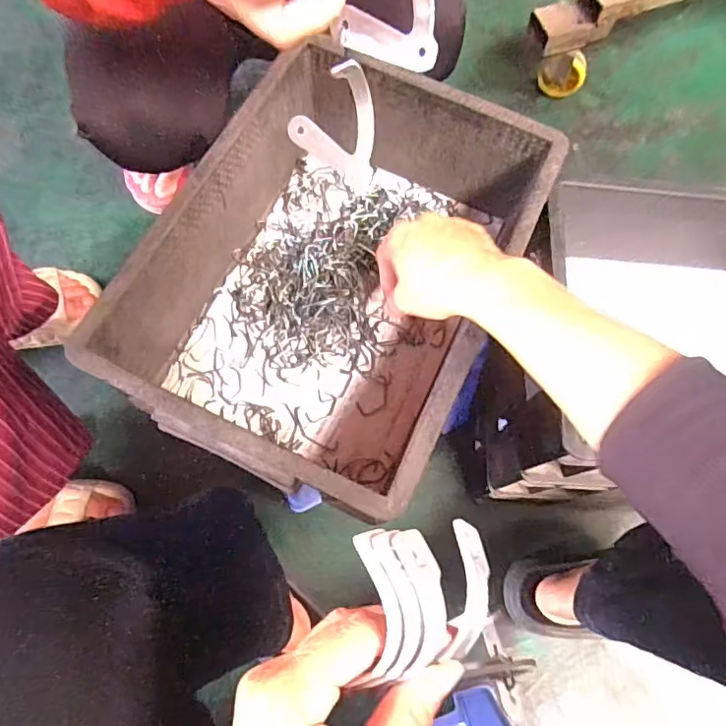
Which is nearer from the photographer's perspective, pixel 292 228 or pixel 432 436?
pixel 432 436

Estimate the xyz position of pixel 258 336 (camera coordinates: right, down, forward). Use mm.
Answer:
(-93, -23, 489)

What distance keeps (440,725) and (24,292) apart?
26.45 inches

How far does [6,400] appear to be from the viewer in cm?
49.8

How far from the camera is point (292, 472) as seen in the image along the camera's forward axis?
34.1 cm

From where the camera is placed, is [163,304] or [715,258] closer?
[163,304]

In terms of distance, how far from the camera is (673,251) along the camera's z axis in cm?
56.5

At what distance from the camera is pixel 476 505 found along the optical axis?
716 mm

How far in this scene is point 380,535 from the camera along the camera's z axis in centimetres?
21.1

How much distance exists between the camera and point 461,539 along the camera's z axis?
230mm

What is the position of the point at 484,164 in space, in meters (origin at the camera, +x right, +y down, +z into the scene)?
(0.109, -0.178, 0.492)

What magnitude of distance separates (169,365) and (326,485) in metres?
0.214

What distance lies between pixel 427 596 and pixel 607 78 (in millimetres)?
1008

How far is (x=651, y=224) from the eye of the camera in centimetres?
53.4

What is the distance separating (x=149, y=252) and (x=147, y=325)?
0.058 m

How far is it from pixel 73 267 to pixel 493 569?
0.700 m

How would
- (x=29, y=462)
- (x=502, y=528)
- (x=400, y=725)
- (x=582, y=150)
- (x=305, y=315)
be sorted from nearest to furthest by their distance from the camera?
1. (x=400, y=725)
2. (x=305, y=315)
3. (x=29, y=462)
4. (x=502, y=528)
5. (x=582, y=150)

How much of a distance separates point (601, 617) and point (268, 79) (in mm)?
591

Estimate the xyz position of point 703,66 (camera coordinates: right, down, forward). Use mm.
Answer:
(585, -509, 940)

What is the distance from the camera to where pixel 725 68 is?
3.084ft

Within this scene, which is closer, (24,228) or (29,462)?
(29,462)

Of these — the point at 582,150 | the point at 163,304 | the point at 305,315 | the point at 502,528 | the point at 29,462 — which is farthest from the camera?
the point at 582,150

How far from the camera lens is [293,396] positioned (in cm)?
47.8
